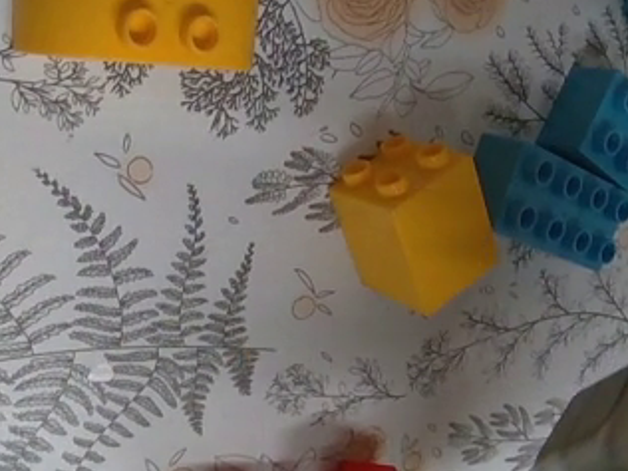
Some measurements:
Which of the surface at 213,177 and the surface at 505,140 is the camera farther from?
The surface at 505,140
Give me the depth of the surface at 98,179. (in cm)
19.9cm
Looking at this photo, what's the depth of the surface at 303,205 (cm)?
23.9cm
